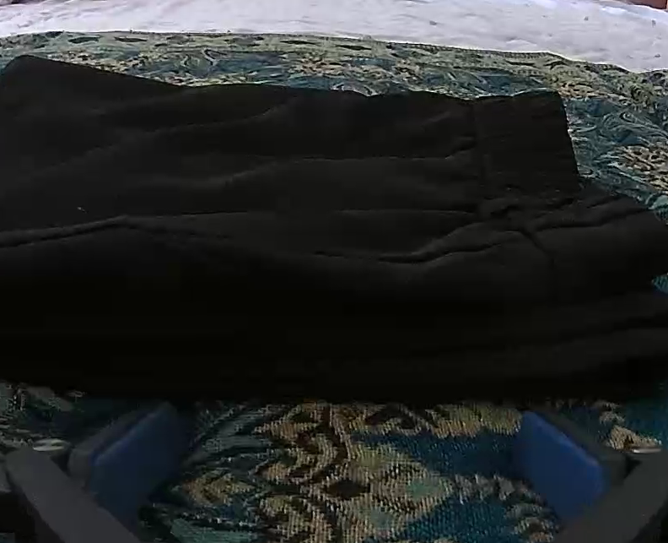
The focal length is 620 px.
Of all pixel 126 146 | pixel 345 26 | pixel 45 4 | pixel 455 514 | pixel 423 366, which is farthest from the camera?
pixel 45 4

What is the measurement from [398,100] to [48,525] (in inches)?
10.49

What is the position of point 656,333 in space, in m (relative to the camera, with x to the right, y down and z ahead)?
(0.095, 0.019, 0.168)

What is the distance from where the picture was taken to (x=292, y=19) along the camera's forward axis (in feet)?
2.450

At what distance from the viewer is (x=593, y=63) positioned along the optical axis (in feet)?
2.080

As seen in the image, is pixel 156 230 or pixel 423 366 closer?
pixel 156 230

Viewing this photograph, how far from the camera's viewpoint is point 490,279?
17.0cm

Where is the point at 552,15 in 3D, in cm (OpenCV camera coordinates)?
(38.3, -44.9, 99.8)

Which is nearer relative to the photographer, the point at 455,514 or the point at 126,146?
the point at 455,514

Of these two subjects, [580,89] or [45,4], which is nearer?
[580,89]

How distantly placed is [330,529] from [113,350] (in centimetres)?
6.5

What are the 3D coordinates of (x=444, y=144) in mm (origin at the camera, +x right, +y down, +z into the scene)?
(48, -55, 269)

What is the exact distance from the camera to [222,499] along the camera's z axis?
0.439ft

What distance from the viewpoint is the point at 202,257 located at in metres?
0.150

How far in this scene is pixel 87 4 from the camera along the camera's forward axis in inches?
35.24

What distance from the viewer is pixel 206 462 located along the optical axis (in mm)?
144

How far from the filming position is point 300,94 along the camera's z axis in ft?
1.019

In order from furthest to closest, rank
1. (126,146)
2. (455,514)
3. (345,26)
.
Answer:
1. (345,26)
2. (126,146)
3. (455,514)

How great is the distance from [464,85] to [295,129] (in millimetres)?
275

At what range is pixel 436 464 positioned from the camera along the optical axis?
0.146m

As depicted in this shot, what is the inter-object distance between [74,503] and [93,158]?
16.7cm

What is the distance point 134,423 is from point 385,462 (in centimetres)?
6.2

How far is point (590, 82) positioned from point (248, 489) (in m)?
0.538
